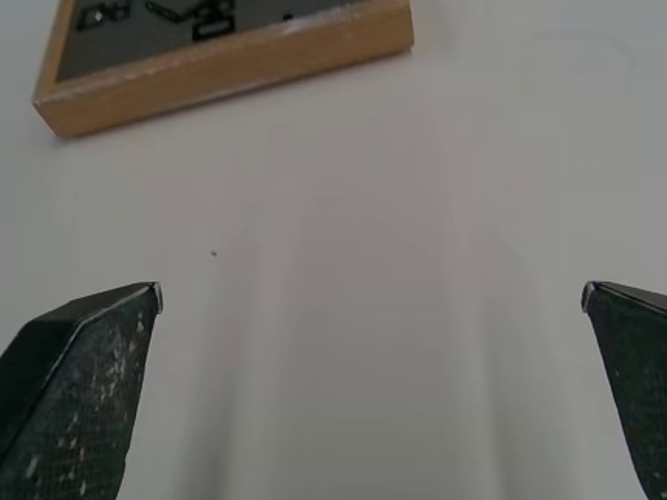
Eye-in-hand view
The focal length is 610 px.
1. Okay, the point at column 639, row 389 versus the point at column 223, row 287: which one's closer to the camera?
the point at column 639, row 389
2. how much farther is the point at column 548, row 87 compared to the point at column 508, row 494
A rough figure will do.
66 millimetres
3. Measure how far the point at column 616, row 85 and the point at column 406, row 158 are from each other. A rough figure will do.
75 millimetres
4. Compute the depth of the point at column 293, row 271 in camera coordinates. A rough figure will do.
188 millimetres
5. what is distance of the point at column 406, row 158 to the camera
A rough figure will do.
205 millimetres
